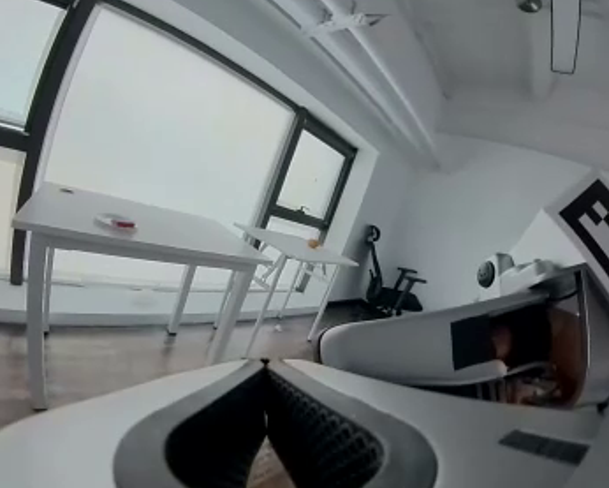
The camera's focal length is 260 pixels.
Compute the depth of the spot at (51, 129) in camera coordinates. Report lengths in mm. 933 mm
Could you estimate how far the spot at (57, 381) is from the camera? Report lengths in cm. 77.0 cm
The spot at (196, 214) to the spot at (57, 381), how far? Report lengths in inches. 52.9 in
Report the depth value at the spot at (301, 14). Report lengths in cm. 114.0 cm
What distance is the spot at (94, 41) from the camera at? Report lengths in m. 0.925 m
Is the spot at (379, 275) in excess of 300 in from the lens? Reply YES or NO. NO
